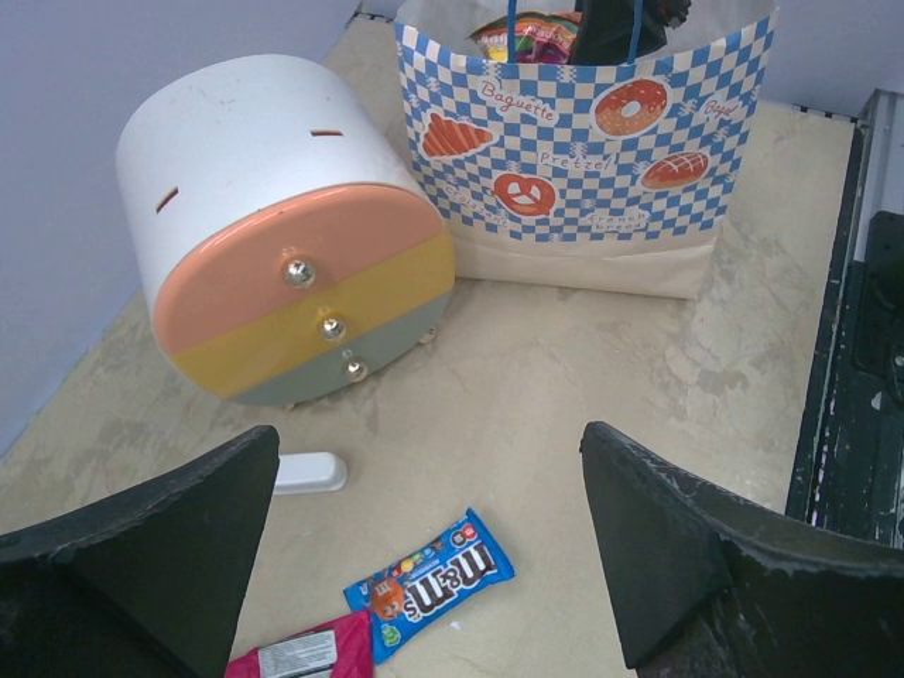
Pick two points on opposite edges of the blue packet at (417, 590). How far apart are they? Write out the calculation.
Physical size ≈ 12.0 cm
Edges: (372, 620), (495, 540)
Size in the image = sqrt((495 - 372)^2 + (620 - 540)^2) = 147 px
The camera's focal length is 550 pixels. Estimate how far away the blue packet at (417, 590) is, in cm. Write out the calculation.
Distance from the camera = focal length * physical size / size in the image = 550 * 12.0 / 147 = 44.9 cm
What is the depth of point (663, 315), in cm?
56.5
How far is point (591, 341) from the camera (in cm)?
55.8
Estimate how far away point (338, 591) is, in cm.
46.8
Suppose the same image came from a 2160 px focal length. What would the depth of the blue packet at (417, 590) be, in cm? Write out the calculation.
Distance from the camera = focal length * physical size / size in the image = 2160 * 12.0 / 147 = 176.3 cm
